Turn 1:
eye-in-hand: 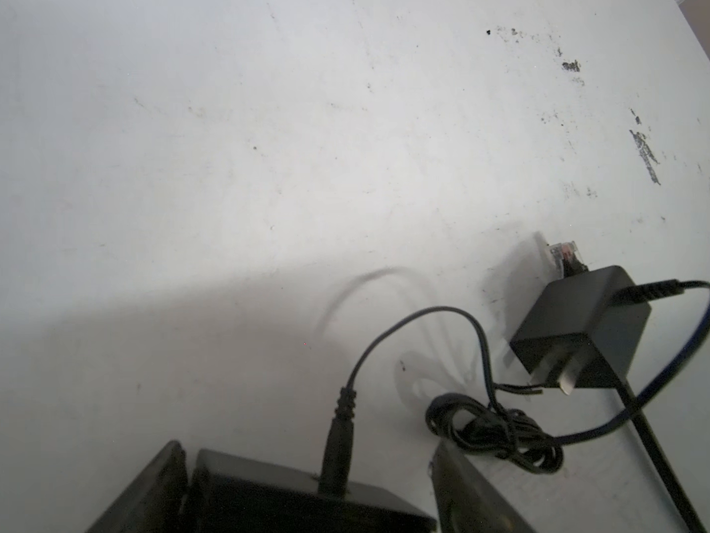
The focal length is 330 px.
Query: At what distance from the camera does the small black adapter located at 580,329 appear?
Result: 5.8 inches
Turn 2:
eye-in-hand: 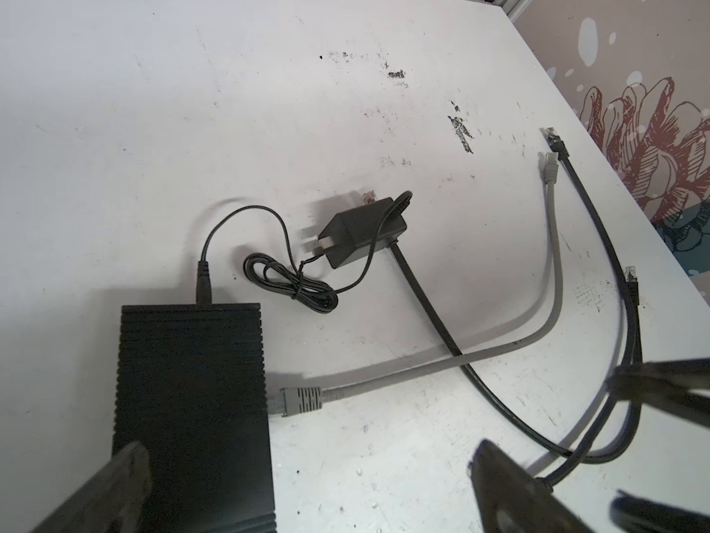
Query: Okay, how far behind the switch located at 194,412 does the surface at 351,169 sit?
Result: 5.6 inches
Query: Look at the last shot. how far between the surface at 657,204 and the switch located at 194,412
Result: 27.4 inches
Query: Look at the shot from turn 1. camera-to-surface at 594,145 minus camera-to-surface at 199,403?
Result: 6.9 inches
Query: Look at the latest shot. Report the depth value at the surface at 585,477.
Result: 11.1 inches
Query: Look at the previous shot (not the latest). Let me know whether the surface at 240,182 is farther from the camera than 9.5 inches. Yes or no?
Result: no
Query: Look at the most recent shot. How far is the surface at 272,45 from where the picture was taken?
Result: 11.5 inches
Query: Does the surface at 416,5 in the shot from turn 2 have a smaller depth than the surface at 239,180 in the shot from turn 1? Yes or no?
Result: no
